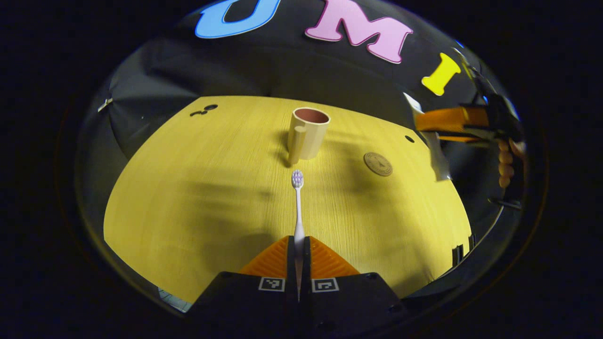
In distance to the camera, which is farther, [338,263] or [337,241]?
[337,241]

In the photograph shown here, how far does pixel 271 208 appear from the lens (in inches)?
8.99

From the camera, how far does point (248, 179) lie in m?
0.26

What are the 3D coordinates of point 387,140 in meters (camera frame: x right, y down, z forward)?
(0.298, -0.129, 0.448)

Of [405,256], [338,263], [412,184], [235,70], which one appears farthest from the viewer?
[235,70]

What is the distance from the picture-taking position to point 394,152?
40.8cm

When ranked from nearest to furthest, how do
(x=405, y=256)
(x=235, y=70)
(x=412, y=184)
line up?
(x=405, y=256)
(x=412, y=184)
(x=235, y=70)

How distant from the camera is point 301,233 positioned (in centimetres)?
13.5

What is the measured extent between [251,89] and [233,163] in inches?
16.33

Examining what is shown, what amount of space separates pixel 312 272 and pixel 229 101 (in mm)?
622

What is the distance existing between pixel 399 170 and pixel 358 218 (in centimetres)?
23.0

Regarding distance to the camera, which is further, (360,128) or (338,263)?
(360,128)

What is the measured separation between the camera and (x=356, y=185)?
0.29 meters

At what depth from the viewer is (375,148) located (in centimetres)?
39.9

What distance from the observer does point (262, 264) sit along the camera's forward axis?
85mm

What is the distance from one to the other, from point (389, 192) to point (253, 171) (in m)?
0.29

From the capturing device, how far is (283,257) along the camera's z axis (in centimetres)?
9.7

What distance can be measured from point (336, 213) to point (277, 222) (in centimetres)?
10.0

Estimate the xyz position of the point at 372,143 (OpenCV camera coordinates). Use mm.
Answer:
(219, -102, 414)

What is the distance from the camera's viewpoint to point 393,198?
0.28 meters

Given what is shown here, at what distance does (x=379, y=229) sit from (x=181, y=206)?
34.9 centimetres

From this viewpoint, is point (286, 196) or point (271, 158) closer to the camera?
point (286, 196)

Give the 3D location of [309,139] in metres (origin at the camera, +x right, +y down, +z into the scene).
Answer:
(0.017, -0.073, 0.278)
